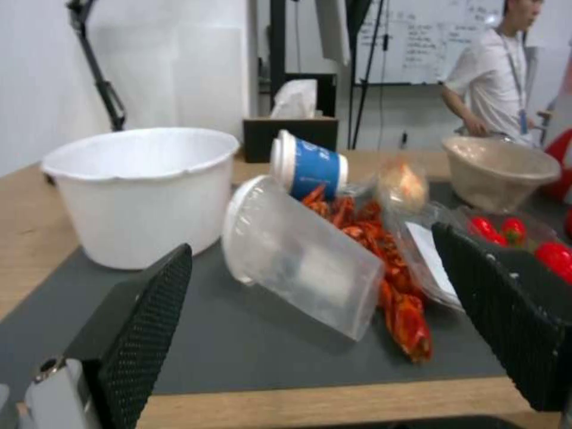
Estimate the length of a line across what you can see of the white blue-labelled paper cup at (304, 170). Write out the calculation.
Physical size: about 12.6 cm
Edges: (270, 155), (343, 187)
Size in the image = sqrt((343 - 270)^2 + (187 - 155)^2) = 80 px
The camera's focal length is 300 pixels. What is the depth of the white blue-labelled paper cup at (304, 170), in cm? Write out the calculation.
Depth = focal length * physical size / size in the image = 300 * 12.6 / 80 = 47.2 cm
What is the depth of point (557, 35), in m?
2.535
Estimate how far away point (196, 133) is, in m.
0.476
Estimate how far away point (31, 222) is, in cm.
43.3
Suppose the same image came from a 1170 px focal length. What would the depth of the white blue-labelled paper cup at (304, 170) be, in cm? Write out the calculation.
Depth = focal length * physical size / size in the image = 1170 * 12.6 / 80 = 184.3 cm
